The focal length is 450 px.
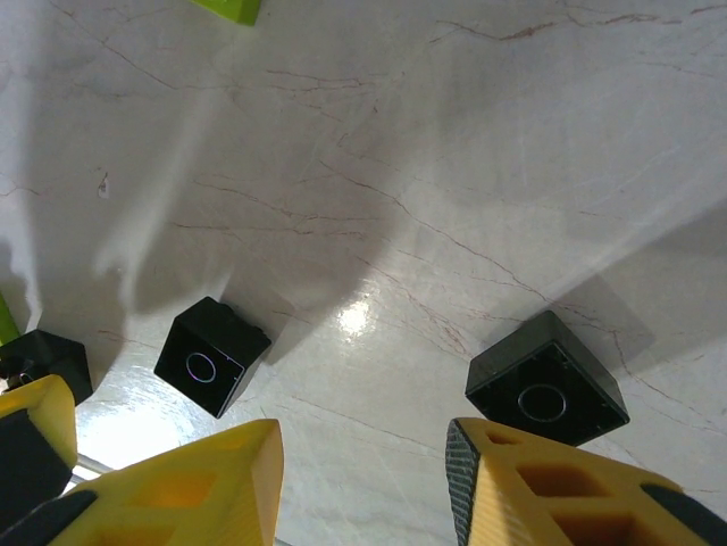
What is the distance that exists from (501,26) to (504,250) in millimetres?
61

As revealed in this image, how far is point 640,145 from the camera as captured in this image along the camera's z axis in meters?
0.12

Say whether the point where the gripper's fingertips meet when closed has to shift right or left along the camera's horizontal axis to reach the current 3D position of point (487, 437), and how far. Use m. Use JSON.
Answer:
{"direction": "right", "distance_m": 0.022}

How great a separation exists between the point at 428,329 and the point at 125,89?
0.14 meters

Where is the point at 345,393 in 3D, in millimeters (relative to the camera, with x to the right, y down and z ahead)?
(-5, 47, 176)

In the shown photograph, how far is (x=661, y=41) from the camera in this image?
0.11 metres

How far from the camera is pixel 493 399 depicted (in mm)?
130

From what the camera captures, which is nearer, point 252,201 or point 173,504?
point 173,504

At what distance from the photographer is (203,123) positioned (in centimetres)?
15.2

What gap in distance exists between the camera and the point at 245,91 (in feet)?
0.47

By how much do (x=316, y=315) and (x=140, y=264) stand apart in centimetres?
8.0

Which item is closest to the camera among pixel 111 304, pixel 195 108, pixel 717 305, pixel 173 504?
pixel 173 504

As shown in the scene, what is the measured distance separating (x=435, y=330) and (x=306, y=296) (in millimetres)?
49

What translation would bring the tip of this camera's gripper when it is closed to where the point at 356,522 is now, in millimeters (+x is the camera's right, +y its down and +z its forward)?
(-2, 78, 110)

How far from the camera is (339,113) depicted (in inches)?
5.39

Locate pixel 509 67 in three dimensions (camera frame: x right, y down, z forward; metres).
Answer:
(0.040, -0.055, 0.118)

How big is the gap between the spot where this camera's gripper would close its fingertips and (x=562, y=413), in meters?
0.07

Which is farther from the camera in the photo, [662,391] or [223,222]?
[223,222]

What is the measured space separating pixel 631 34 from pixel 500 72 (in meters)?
0.03

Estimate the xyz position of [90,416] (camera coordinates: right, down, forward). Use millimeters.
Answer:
(-144, 76, 238)

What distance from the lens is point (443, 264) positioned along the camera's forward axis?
0.14 metres

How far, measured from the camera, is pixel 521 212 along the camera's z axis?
131mm

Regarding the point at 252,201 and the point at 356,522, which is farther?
the point at 356,522

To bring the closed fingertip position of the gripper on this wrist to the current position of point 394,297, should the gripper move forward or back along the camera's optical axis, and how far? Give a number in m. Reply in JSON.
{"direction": "forward", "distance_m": 0.061}

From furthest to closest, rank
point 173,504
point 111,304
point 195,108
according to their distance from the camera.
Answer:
point 111,304, point 195,108, point 173,504

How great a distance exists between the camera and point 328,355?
0.17 metres

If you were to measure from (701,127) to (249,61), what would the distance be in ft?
0.42
